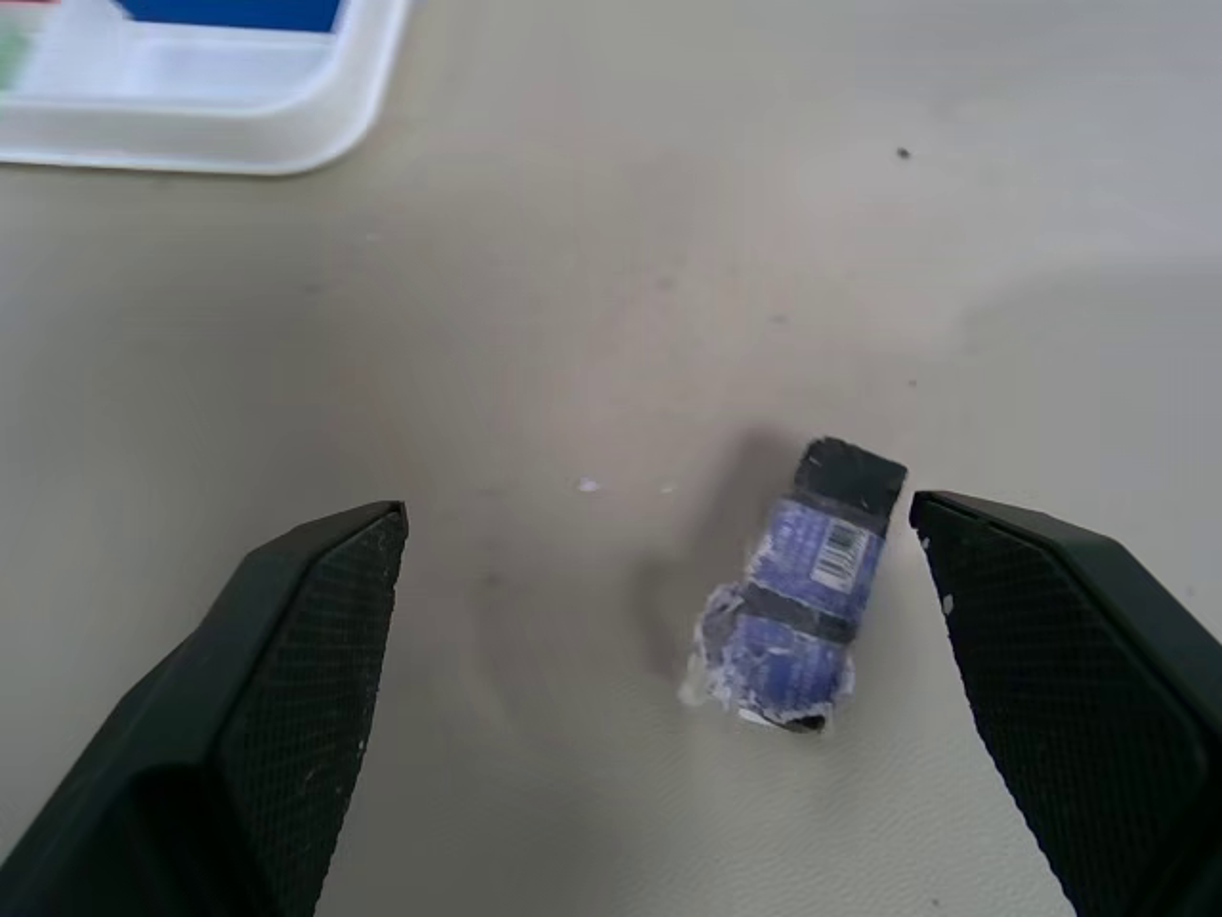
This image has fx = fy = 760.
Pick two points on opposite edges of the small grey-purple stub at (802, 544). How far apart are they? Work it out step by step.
True size ≈ 4.2 cm
Endpoints: (758, 720), (830, 438)
Size in the image = √((830 - 758)² + (720 - 438)²) = 291 px
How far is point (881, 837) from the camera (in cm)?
9.8
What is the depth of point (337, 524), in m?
0.09
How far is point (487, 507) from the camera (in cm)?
11.9
